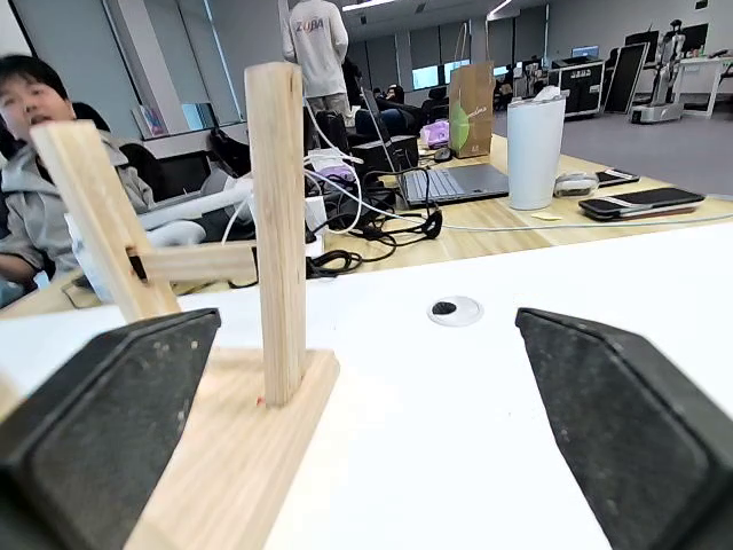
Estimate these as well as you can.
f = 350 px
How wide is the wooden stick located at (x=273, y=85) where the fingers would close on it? About 2.8 cm, judging by the image.
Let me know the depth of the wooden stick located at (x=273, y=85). Looks like 17.6 cm.
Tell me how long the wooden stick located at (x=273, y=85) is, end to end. Around 20.8 cm long.
